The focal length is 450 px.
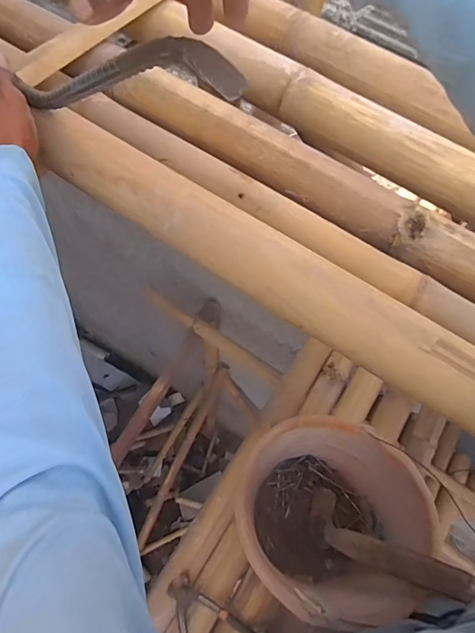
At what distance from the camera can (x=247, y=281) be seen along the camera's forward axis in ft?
1.370

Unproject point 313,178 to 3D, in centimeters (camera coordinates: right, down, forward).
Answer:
(7.8, -14.3, 46.8)

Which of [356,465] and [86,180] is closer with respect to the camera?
[86,180]

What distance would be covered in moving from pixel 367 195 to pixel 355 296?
0.125 meters

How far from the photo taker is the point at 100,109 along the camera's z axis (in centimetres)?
49.2

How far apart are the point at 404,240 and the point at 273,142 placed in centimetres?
16.7

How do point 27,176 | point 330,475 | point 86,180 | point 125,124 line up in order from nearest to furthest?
point 27,176, point 86,180, point 125,124, point 330,475

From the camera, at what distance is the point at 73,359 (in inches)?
12.64

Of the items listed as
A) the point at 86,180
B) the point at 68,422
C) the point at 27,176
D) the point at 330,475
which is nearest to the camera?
the point at 68,422

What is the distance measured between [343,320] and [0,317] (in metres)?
0.266

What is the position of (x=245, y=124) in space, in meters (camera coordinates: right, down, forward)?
(0.008, -0.205, 0.479)

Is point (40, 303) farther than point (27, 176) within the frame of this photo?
No

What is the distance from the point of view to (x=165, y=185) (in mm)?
430

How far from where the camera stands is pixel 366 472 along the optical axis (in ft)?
2.644

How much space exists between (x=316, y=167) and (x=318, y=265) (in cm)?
12.6

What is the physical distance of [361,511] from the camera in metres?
0.784

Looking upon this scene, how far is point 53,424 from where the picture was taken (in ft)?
0.938

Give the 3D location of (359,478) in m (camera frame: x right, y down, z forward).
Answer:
(0.211, 0.280, 0.804)

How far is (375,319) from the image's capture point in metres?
0.388

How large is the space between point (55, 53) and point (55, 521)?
1.503ft

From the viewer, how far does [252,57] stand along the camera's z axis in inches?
20.41

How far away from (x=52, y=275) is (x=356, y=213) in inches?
11.77

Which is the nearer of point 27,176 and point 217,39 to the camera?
point 27,176
